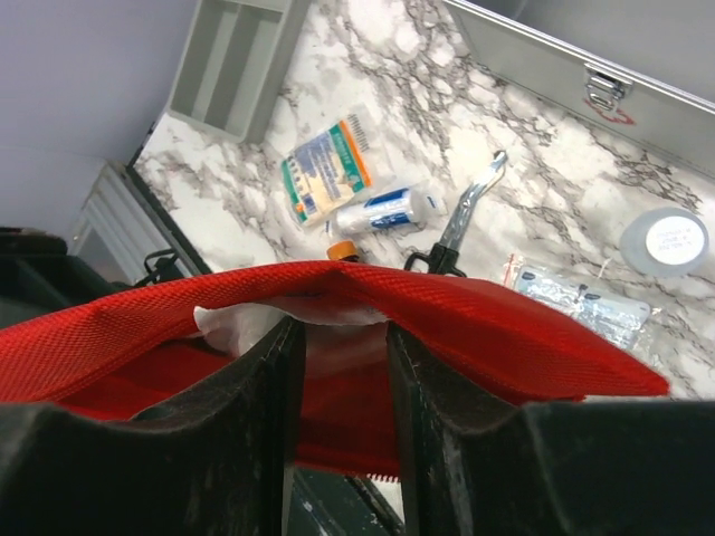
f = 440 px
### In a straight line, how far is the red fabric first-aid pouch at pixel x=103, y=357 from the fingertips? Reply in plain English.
The red fabric first-aid pouch at pixel x=103, y=357 sits 74mm from the gripper's fingertips.

